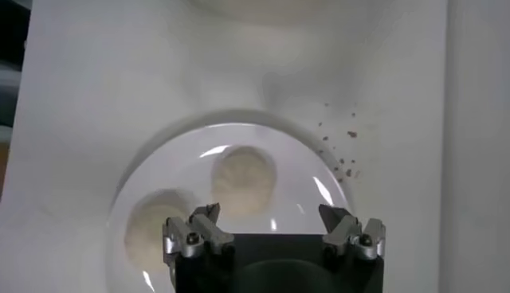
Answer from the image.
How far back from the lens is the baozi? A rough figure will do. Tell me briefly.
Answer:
35 cm, roughly.
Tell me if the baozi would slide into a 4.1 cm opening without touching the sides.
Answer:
No.
